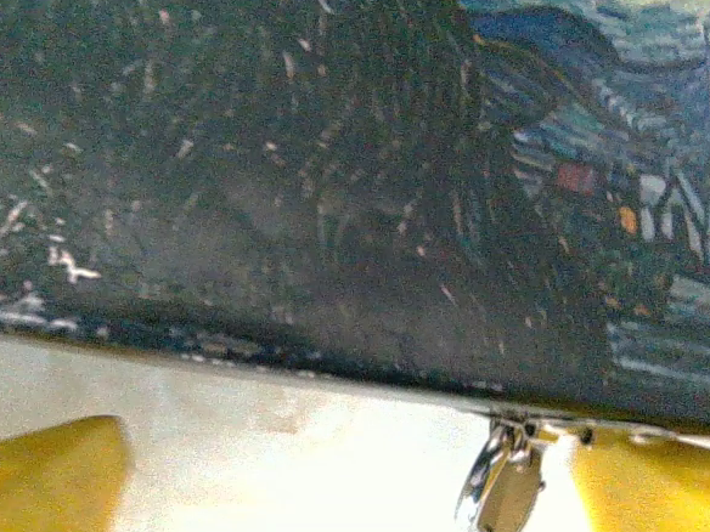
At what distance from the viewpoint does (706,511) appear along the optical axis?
62 millimetres

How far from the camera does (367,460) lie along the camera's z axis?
0.440 ft

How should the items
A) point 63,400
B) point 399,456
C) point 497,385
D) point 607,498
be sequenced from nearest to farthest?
point 497,385
point 607,498
point 63,400
point 399,456

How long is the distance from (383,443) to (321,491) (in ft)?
0.071

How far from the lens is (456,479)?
5.57 inches

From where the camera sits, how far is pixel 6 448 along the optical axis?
0.244 ft

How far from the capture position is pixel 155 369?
0.398 feet

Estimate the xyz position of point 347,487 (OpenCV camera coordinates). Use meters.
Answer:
(-0.002, 0.061, 0.130)

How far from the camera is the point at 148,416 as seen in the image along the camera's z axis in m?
0.118

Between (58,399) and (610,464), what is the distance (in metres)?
0.119

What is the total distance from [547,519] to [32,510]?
0.141m

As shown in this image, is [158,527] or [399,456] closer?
[158,527]

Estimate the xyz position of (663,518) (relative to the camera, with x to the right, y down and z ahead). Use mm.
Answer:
(45, 37, 70)

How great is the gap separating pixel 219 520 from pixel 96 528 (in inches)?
1.58

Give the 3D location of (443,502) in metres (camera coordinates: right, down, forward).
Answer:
(0.026, 0.069, 0.139)

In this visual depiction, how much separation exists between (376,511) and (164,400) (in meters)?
0.065

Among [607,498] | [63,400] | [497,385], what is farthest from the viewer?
[63,400]

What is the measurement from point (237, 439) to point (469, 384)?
0.084 metres

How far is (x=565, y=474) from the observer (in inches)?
6.07

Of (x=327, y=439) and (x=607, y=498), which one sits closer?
(x=607, y=498)

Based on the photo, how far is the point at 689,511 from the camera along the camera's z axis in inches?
2.57

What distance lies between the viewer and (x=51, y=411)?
11.1 cm

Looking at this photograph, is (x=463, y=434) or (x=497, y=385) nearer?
(x=497, y=385)
